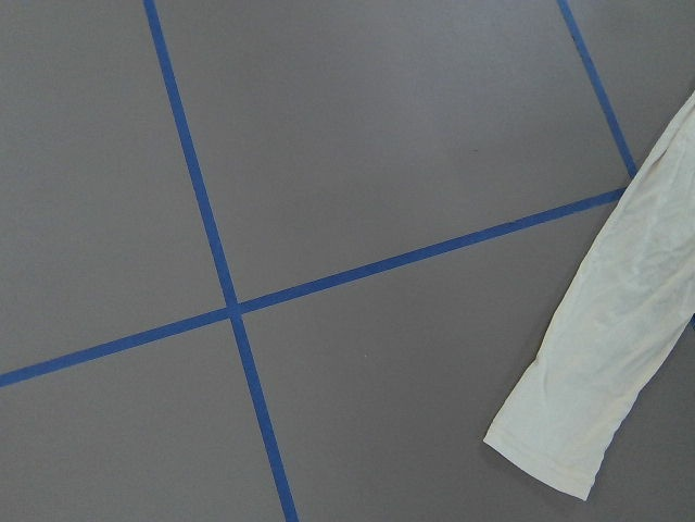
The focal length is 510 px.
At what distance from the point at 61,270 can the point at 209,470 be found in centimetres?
20.9

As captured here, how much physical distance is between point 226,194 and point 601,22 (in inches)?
16.39

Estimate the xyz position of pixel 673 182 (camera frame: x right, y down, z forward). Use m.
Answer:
(0.311, -0.078, 0.481)

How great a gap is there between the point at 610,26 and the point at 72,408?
2.035 feet

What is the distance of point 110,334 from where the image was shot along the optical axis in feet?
1.388

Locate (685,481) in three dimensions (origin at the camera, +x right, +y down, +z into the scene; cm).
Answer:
(29.5, 18.9, 43.7)

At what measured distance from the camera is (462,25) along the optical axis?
501 mm

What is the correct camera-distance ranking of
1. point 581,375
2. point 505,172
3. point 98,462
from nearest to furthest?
point 98,462 < point 581,375 < point 505,172

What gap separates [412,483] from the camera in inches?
16.55

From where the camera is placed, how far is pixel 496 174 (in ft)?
1.561

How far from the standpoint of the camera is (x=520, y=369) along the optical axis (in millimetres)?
444

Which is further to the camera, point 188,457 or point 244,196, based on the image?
point 244,196

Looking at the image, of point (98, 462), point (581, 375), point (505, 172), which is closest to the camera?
point (98, 462)

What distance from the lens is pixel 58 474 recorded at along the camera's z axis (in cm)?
40.1

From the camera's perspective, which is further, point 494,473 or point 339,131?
point 339,131

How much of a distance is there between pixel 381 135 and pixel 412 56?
89mm

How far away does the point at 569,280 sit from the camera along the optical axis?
1.518 ft

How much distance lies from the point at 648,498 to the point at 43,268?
55.4cm

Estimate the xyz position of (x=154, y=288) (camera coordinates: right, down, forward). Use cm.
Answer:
(-16.5, 2.1, 43.3)

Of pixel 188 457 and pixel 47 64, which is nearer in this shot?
pixel 188 457

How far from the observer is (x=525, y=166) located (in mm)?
479

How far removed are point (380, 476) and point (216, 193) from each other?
11.10 inches

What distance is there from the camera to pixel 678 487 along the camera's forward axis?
436mm
